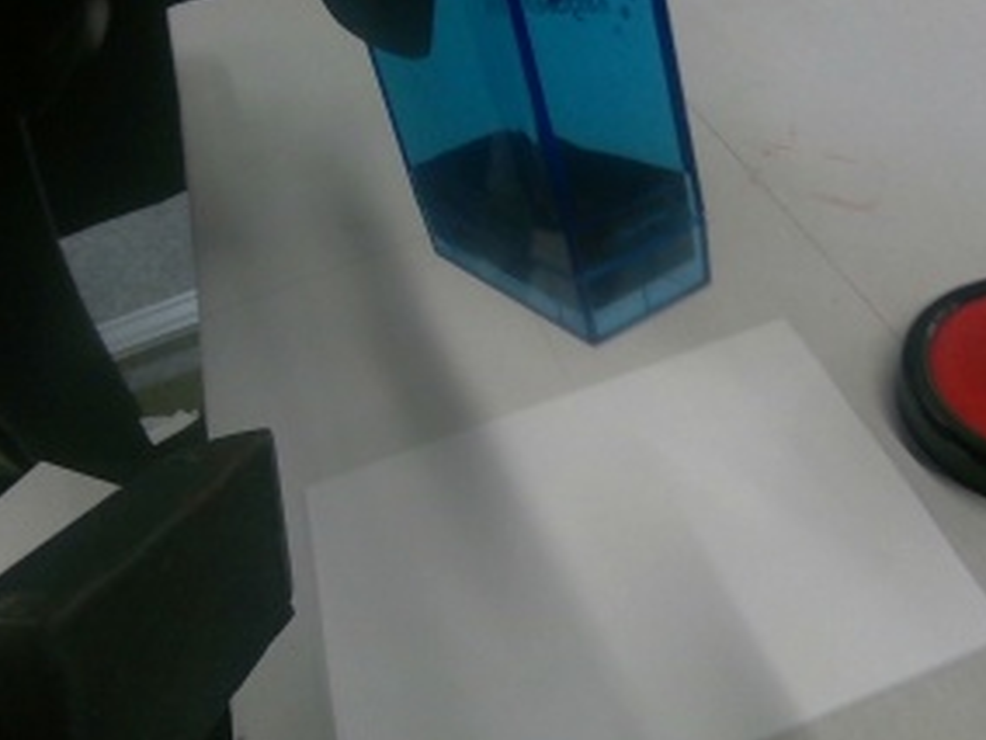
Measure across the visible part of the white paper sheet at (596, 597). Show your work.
Physical span ≈ 14.8 cm
Edge pixels: (332, 691), (908, 487)
Span in pixels = √((908 − 332)² + (691 − 487)²) = 611 px
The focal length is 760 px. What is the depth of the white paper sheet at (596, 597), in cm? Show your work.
Depth = focal length × physical span / span in pixels = 760 × 14.8 / 611 = 18.4 cm
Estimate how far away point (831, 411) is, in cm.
20.4
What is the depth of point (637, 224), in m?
0.091
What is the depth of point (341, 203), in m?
0.286
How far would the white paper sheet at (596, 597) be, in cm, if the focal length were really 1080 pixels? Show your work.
Depth = focal length × physical span / span in pixels = 1080 × 14.8 / 611 = 26.2 cm
